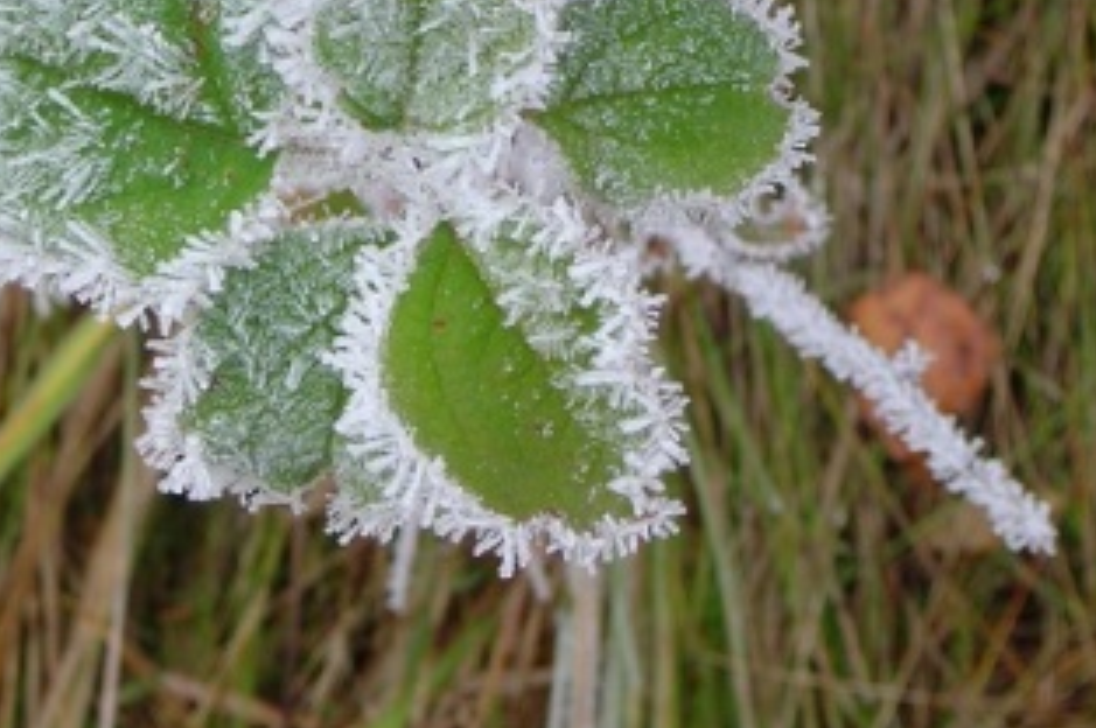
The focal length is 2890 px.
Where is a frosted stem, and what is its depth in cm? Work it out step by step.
Pixel: (877, 386)
Edges: (677, 229), (1052, 540)
Size in the image = √((1052 - 677)² + (540 - 229)²) = 487 px
Actual size ≈ 5.2 cm
Depth = focal length · actual size / size in the image = 2890 · 5.2 / 487 = 30.9 cm
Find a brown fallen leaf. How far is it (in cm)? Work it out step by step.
Pixel: (940, 344)
Edges: (905, 274), (957, 418)
Size in the image = √((957 - 905)² + (418 - 274)²) = 153 px
Actual size ≈ 2.0 cm
Depth = focal length · actual size / size in the image = 2890 · 2.0 / 153 = 37.8 cm
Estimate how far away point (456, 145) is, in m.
0.232
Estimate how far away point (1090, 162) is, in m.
0.383
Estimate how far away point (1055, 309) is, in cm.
38.4
